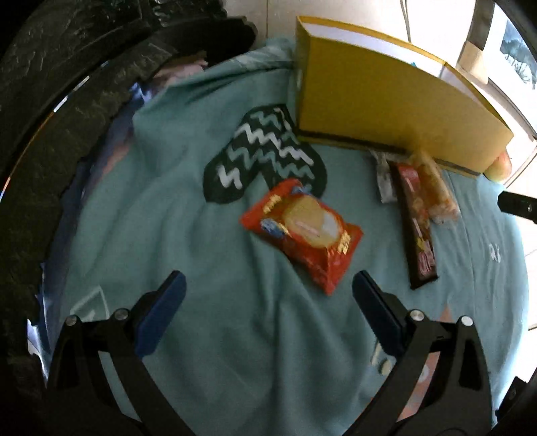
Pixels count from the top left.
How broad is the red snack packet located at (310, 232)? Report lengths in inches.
Approximately 1.9 in.
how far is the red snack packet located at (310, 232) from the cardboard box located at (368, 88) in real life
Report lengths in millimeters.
Approximately 140 mm.
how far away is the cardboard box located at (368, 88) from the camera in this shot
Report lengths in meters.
Approximately 0.145 m.
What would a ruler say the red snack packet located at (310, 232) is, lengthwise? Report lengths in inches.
Approximately 3.4 in.
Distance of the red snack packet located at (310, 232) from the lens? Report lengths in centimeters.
Approximately 14.6 cm.
